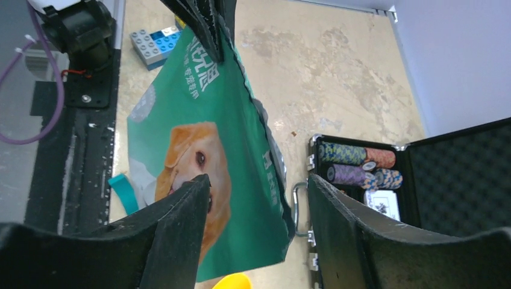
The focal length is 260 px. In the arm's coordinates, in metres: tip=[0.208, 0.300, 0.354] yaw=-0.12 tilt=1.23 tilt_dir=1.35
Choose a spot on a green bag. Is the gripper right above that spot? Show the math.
Green bag: pixel (199, 132)
Spot straight below the gripper: (256, 194)
Error right in the picture ≈ -0.033 m
Error up in the picture ≈ 0.057 m
Picture right, in the arm's axes = (cos(yaw), sin(yaw)) = (cos(-0.12), sin(-0.12)) = (0.993, -0.120)
Picture up, in the arm's axes = (-sin(yaw), cos(yaw)) = (0.120, 0.993)
Move = error right * picture right + error up * picture up = -0.033 * (0.993, -0.120) + 0.057 * (0.120, 0.993) = (-0.026, 0.061) m
Goal = tip + move = (0.208, 0.300) + (-0.026, 0.061) = (0.182, 0.361) m
Length of the move = sqrt((-0.026)^2 + 0.061^2) = 0.066 m
Lined up (within 0.02 m)? 0.066 >= 0.02, so no
